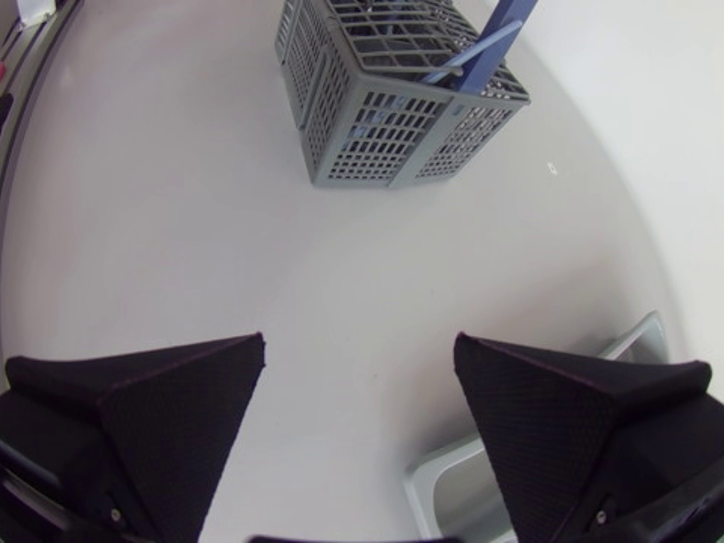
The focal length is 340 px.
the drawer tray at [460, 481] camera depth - 0.217 meters.
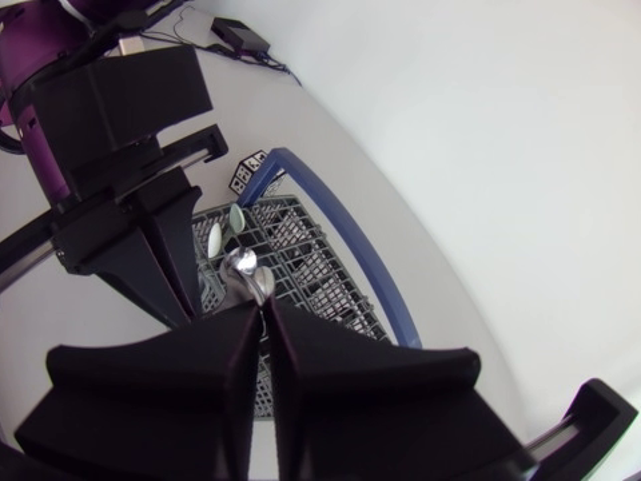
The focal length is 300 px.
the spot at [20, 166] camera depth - 0.279 meters.
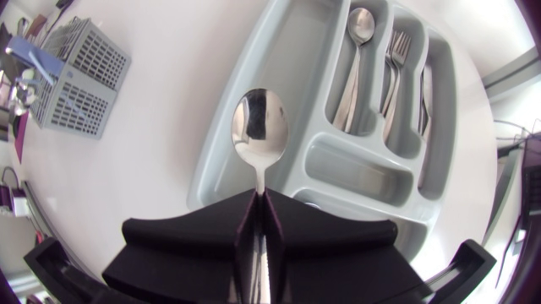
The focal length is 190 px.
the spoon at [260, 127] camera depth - 0.096 meters.
